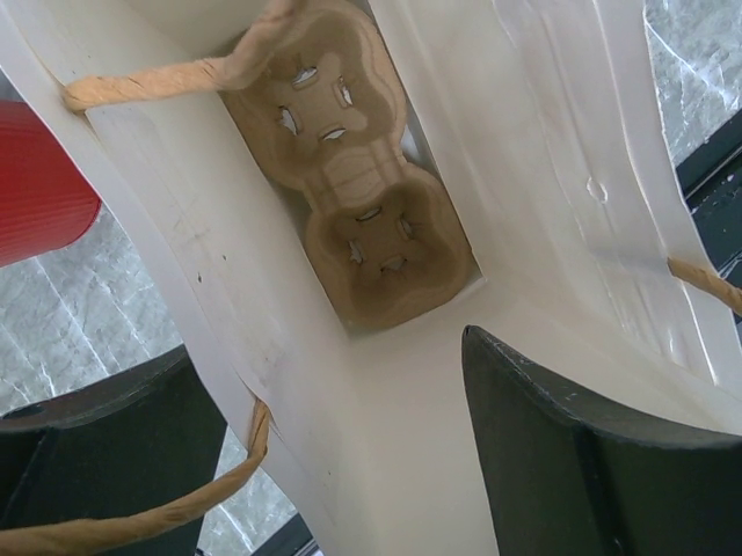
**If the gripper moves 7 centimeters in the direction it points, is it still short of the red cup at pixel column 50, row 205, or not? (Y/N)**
Y

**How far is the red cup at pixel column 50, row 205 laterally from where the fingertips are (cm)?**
19.3 centimeters to the left

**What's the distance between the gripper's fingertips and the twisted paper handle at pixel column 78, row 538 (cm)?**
9.1 centimeters

